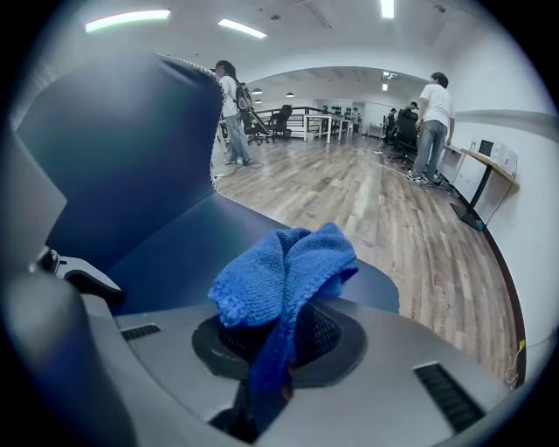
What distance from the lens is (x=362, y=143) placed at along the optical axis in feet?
11.192

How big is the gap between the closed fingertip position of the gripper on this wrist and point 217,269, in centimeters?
8.6

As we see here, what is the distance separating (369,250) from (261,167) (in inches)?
63.69

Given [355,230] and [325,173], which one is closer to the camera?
[355,230]

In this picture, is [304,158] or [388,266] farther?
[304,158]

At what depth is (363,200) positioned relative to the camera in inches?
39.69

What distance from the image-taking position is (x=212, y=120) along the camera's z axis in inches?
7.42

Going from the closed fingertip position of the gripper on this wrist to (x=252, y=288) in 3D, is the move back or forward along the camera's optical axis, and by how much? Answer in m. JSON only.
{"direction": "back", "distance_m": 0.041}

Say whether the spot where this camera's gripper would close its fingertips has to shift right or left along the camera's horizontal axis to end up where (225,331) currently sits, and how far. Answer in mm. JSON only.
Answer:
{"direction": "left", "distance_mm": 26}

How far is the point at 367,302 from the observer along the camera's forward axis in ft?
0.366

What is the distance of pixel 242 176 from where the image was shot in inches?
59.54

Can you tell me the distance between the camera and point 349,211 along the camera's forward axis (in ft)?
2.946

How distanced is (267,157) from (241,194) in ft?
4.109

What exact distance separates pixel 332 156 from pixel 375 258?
78.31 inches

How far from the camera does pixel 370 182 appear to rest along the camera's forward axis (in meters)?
1.270

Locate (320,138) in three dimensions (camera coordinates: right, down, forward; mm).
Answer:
(1199, -2757, 3684)

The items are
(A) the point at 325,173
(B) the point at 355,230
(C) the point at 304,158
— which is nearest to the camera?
(B) the point at 355,230

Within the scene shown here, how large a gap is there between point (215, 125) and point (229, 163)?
7.010 ft

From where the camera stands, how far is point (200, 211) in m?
0.235

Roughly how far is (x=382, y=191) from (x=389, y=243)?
729 millimetres

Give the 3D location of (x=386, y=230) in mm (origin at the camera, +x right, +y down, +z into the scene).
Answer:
(689, 35, 742)

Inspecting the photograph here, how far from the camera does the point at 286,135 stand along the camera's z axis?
3.484 meters

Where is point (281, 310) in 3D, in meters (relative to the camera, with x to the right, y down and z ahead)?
(0.000, 0.049, 0.068)

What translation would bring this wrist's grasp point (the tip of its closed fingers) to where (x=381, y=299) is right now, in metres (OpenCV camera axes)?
(0.114, 0.028, 0.006)

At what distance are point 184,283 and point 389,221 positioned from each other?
1120 mm

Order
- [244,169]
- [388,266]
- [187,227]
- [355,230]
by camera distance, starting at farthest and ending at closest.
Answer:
[244,169] → [355,230] → [388,266] → [187,227]

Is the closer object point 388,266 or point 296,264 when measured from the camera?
point 296,264
